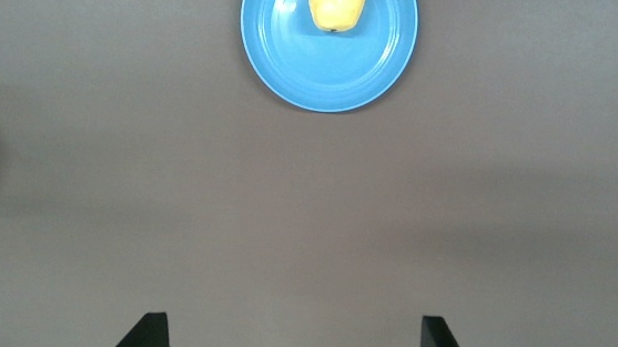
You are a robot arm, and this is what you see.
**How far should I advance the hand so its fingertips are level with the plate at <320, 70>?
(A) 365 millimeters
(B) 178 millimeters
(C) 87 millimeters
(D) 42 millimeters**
(A) 365 millimeters

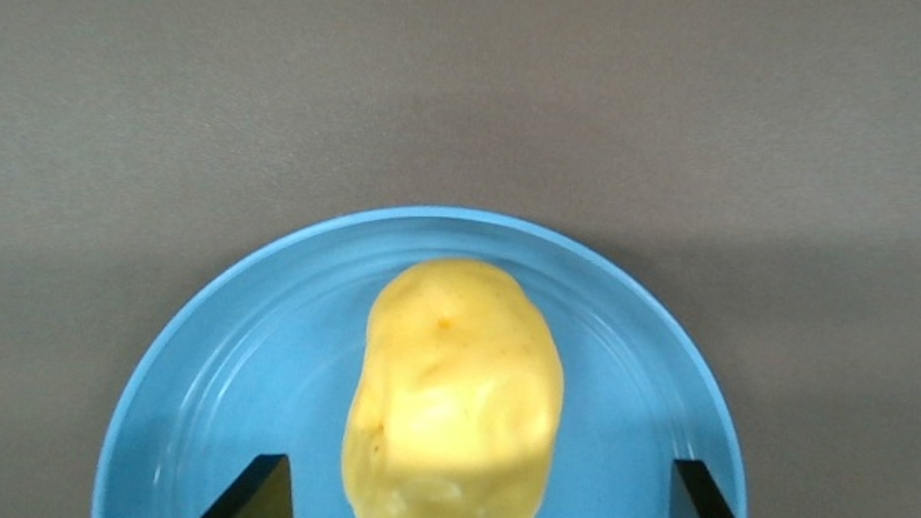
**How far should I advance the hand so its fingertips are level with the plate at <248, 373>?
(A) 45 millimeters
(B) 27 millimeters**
(A) 45 millimeters

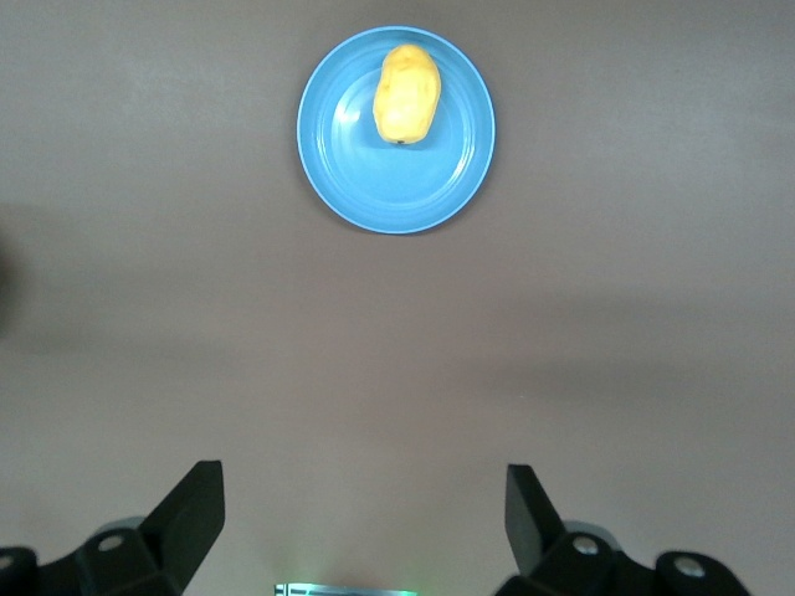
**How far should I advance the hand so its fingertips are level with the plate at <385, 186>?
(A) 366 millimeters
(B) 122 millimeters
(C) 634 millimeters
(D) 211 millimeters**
(A) 366 millimeters

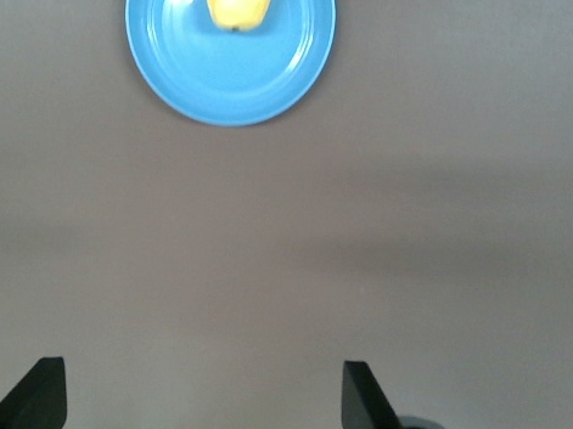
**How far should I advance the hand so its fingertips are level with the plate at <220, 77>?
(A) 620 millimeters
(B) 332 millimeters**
(B) 332 millimeters

